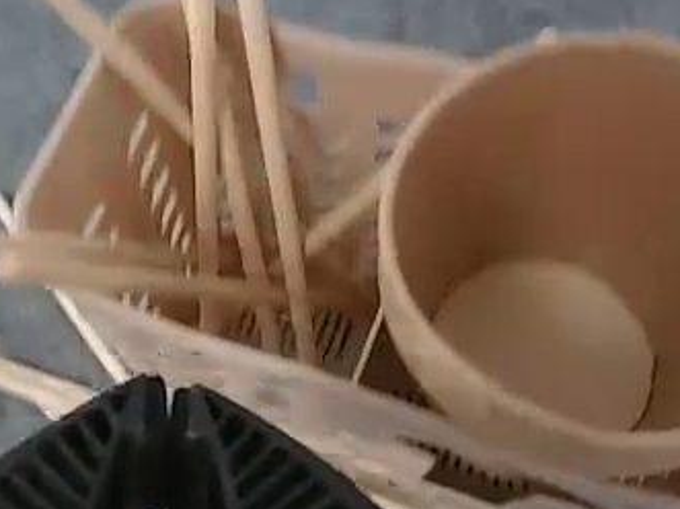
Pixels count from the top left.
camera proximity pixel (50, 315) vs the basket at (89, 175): the basket at (89, 175)
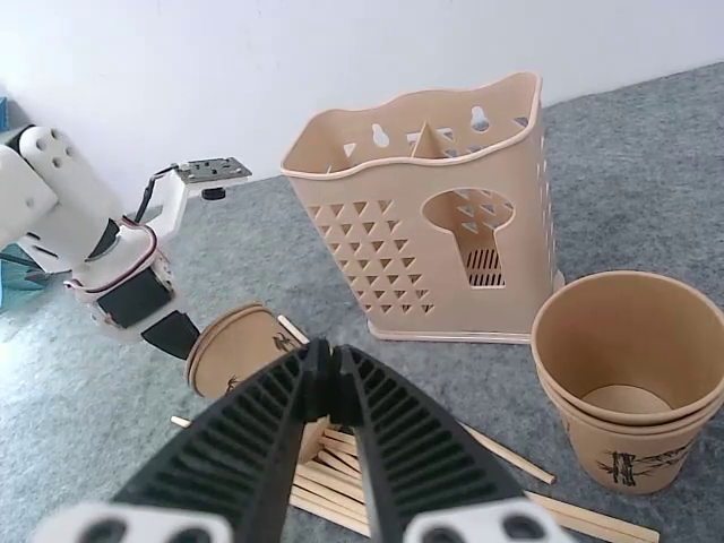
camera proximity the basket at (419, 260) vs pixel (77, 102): the basket at (419, 260)
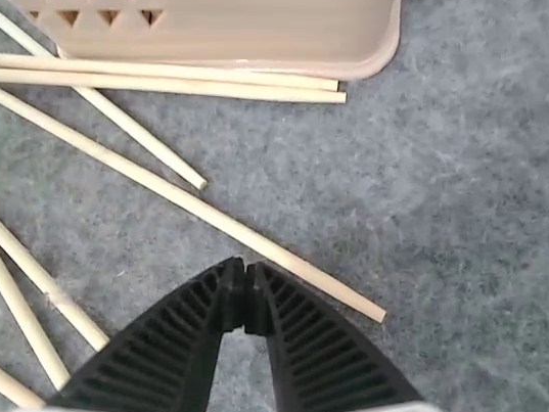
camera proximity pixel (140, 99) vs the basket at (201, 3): the basket at (201, 3)
